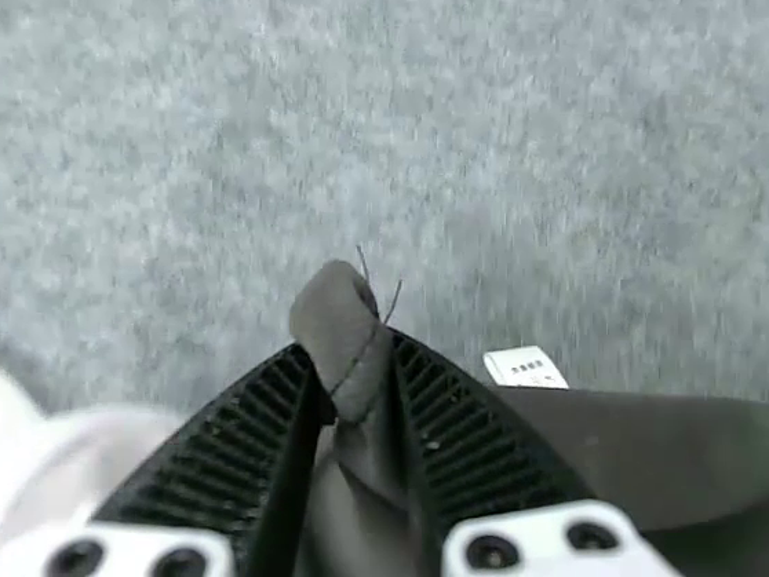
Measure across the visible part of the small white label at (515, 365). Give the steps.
Physical span ≈ 2.2 cm
Edges: (484, 364), (556, 368)
Span in pixels = sqrt((556 - 484)^2 + (368 - 364)^2) = 72 px
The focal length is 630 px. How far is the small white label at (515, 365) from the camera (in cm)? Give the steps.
Distance = focal length * physical span / span in pixels = 630 * 2.2 / 72 = 19.2 cm
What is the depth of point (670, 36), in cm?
22.5
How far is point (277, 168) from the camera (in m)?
0.210
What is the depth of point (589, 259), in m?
0.203
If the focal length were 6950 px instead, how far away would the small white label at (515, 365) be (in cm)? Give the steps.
Distance = focal length * physical span / span in pixels = 6950 * 2.2 / 72 = 212.4 cm
